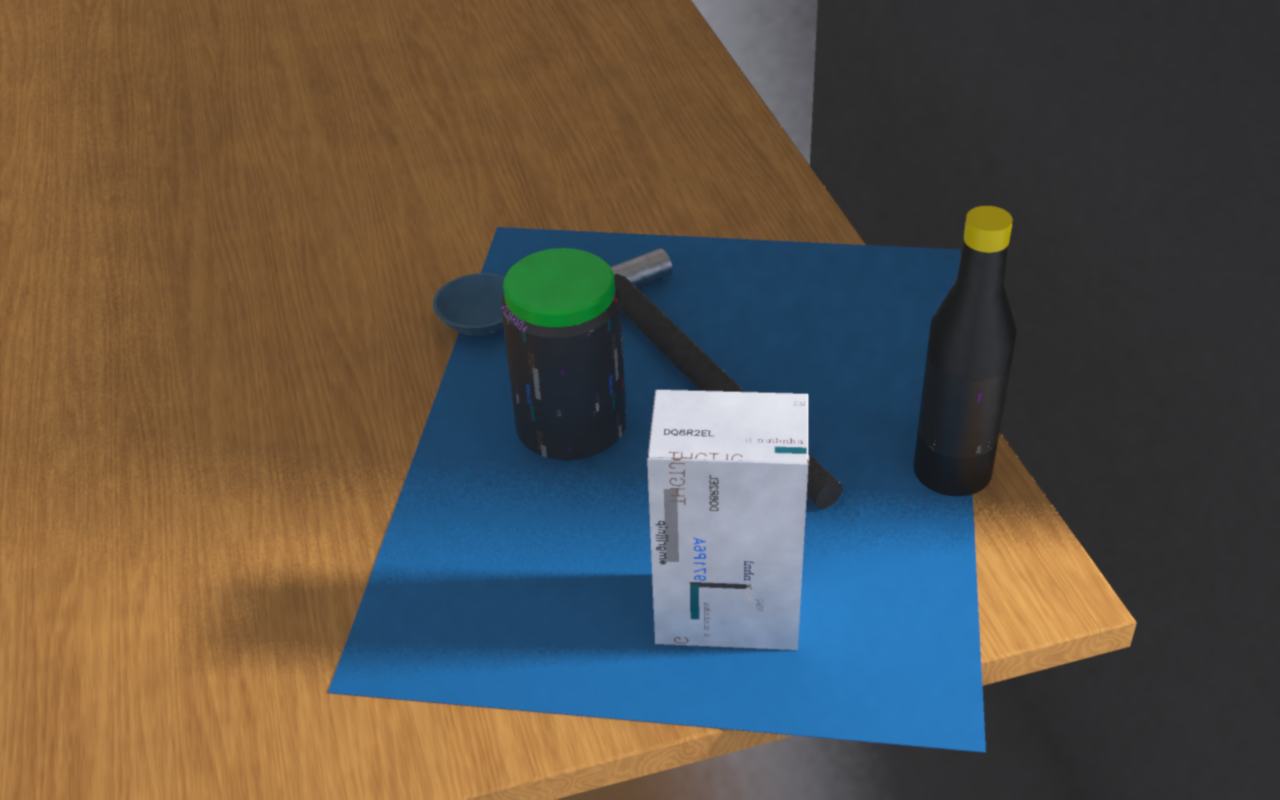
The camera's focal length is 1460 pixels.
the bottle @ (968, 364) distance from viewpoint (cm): 102.1
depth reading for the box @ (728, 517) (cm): 91.9
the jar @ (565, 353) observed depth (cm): 107.1
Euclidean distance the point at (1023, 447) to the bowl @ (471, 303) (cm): 81.7
